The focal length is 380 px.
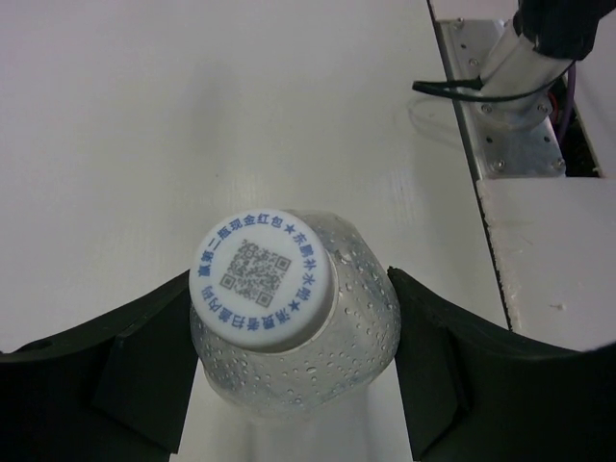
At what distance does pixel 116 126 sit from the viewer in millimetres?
351

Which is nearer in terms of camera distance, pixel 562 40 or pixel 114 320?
pixel 114 320

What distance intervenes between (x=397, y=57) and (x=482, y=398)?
1.348ft

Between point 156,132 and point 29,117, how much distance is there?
0.118 metres

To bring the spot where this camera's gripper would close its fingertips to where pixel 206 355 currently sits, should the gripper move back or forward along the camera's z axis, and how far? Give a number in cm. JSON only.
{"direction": "back", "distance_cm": 3.4}

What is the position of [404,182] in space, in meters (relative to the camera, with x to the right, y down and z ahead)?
(0.087, -0.046, 0.351)

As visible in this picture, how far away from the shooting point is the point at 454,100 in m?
0.397

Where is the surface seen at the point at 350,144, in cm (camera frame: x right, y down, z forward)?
(3.8, -8.3, 36.2)

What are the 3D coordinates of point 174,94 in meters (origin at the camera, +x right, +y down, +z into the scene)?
(-0.135, -0.134, 0.368)

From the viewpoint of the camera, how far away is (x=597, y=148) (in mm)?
381

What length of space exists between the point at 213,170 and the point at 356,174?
0.131m

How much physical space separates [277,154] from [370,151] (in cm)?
8.8

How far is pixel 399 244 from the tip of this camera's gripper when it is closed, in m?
0.197

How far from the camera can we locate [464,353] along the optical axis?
74 millimetres

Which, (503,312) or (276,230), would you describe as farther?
(503,312)

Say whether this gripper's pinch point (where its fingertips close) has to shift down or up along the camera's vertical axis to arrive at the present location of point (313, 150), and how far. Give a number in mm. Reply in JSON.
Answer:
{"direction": "up", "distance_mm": 95}

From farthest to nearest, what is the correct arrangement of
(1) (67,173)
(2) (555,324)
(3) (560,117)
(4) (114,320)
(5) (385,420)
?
(3) (560,117), (1) (67,173), (2) (555,324), (5) (385,420), (4) (114,320)

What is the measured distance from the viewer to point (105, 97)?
36.2 centimetres

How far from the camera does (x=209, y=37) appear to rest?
39.9cm

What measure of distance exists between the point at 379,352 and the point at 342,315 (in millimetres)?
21

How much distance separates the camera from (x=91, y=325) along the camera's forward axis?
90 mm

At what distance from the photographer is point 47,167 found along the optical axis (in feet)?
1.084

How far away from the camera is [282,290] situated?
0.087 meters

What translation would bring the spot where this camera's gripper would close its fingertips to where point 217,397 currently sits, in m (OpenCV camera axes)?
(-0.062, 0.103, 0.124)

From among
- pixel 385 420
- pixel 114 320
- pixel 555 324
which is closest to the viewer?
pixel 114 320

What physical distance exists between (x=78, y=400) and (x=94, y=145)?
0.334m

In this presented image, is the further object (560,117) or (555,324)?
(560,117)
